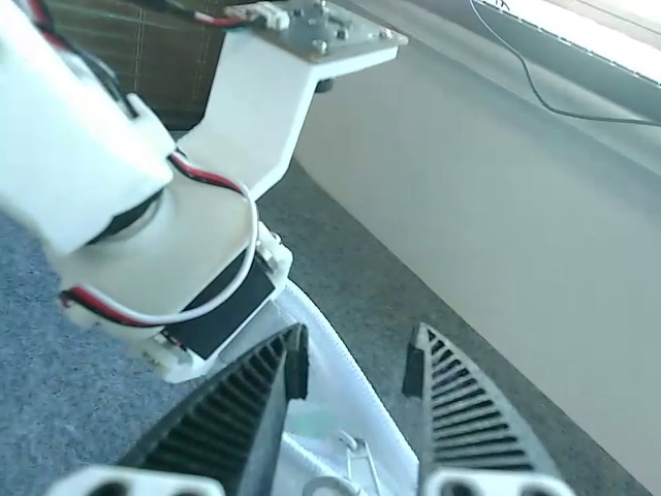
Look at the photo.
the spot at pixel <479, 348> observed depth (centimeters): 49.7
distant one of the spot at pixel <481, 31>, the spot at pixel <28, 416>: spot at pixel <481, 31>
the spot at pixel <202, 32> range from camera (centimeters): 63.8
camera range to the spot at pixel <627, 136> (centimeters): 35.1
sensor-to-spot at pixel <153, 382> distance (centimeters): 34.7
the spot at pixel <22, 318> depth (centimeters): 35.1
